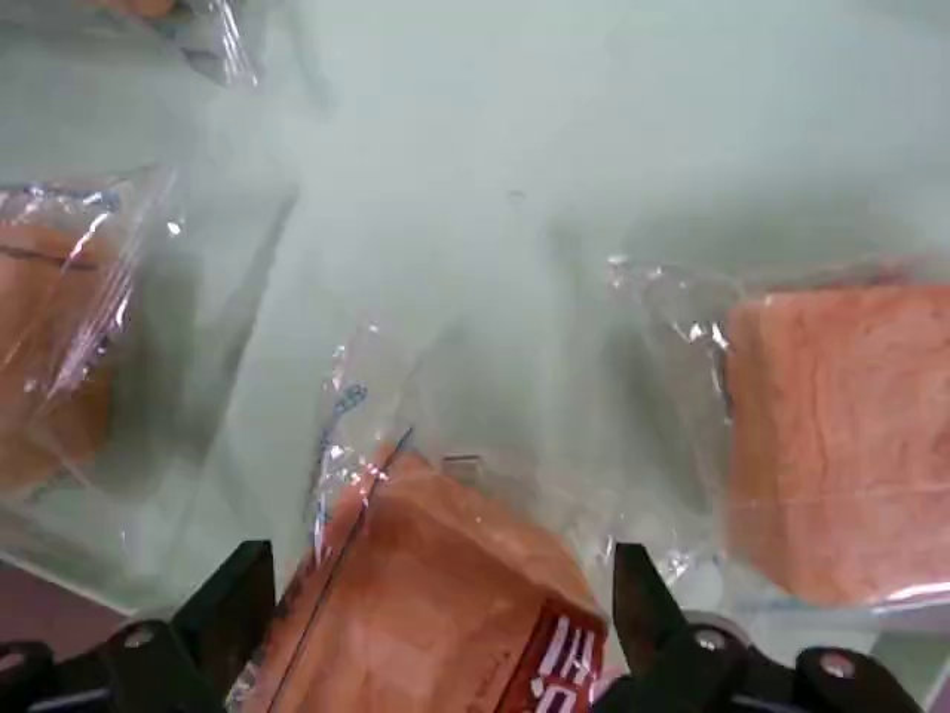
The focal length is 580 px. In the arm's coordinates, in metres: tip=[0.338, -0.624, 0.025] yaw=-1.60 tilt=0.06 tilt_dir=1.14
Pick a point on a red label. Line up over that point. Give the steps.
Red label: pixel (561, 660)
Where the gripper would land: (447, 551)
Offset right in the picture ≈ 0.028 m
Offset up in the picture ≈ -0.008 m
Picture right, in the arm's axes = (cos(yaw), sin(yaw)) = (cos(-1.60), sin(-1.60)) = (-0.029, -1.000)
Picture up, in the arm's axes = (-sin(yaw), cos(yaw)) = (1.000, -0.029)
Move = offset right × picture right + offset up × picture up = 0.028 × (-0.029, -1.000) + (-0.008) × (1.000, -0.029) = (-0.009, -0.028) m
Target = tip + move = (0.338, -0.624) + (-0.009, -0.028) = (0.329, -0.652) m
Length of the move = √((-0.009)² + (-0.028)²) = 0.029 m
Lined up before the move (within 0.02 m)? 0.029 ≥ 0.02, so no
